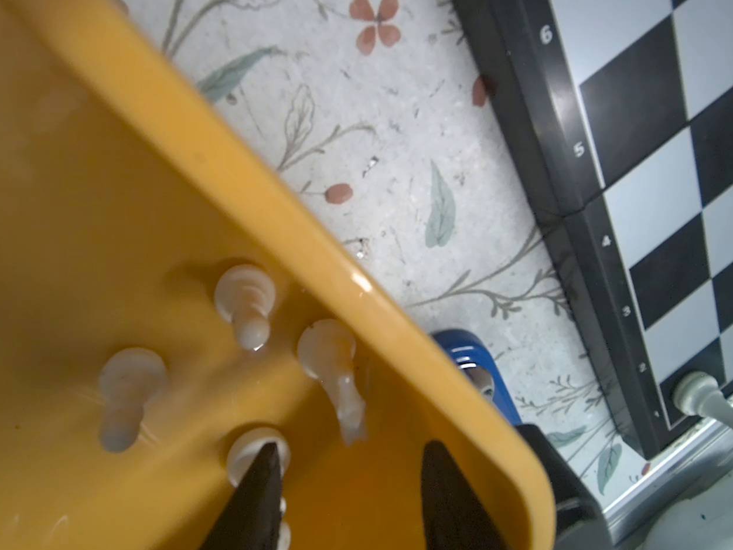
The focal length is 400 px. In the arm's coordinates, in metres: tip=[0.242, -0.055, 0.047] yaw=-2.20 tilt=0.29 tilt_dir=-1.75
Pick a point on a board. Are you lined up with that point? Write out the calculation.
Board: at (691, 27)
Where the gripper would land: (340, 445)
Error right in the picture ≈ 0.104 m
Error up in the picture ≈ 0.094 m
Picture right, in the arm's axes = (cos(yaw), sin(yaw)) = (cos(-2.20), sin(-2.20)) = (-0.589, -0.808)
Picture up, in the arm's axes = (-sin(yaw), cos(yaw)) = (0.808, -0.589)
Move = error right × picture right + error up × picture up = 0.104 × (-0.589, -0.808) + 0.094 × (0.808, -0.589) = (0.015, -0.139) m
Goal = tip + move = (0.242, -0.055) + (0.015, -0.139) = (0.257, -0.194) m
Distance to move = √(0.015² + (-0.139)²) = 0.140 m
Lined up (within 0.02 m)? 0.140 ≥ 0.02, so no
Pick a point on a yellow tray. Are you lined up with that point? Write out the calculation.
Yellow tray: at (27, 199)
Where the gripper would land: (340, 445)
Error right in the picture ≈ -0.064 m
Error up in the picture ≈ 0.057 m
Picture right, in the arm's axes = (cos(yaw), sin(yaw)) = (cos(-2.20), sin(-2.20)) = (-0.589, -0.808)
Picture up, in the arm's axes = (-sin(yaw), cos(yaw)) = (0.808, -0.589)
Move = error right × picture right + error up × picture up = -0.064 × (-0.589, -0.808) + 0.057 × (0.808, -0.589) = (0.084, 0.018) m
Goal = tip + move = (0.242, -0.055) + (0.084, 0.018) = (0.326, -0.037) m
Distance to move = √(0.084² + 0.018²) = 0.086 m
Lined up (within 0.02 m)? 0.086 ≥ 0.02, so no
